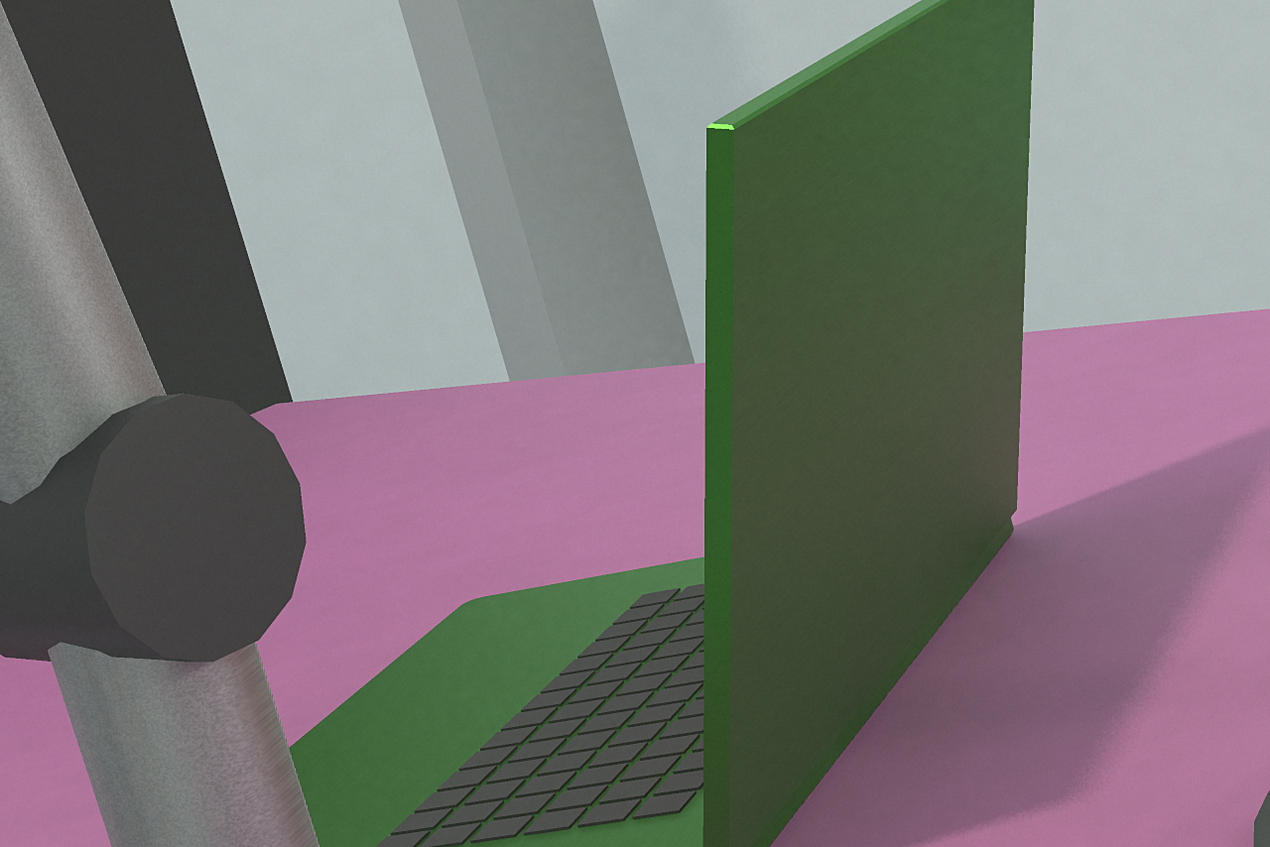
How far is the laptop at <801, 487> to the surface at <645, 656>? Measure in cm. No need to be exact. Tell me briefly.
Straight line: 23 cm.

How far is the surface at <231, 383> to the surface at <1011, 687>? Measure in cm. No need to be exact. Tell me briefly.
Straight line: 133 cm.

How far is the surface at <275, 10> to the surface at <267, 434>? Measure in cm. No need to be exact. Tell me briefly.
Straight line: 322 cm.

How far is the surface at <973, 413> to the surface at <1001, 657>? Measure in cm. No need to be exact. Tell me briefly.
Straight line: 11 cm.

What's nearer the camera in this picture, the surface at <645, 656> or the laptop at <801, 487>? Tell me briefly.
The laptop at <801, 487> is nearer the lens.

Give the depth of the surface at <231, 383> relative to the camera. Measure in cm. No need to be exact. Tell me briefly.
232 cm.

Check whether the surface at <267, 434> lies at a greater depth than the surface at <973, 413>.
No.

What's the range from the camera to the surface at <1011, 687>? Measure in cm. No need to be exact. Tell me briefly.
Close to 106 cm.

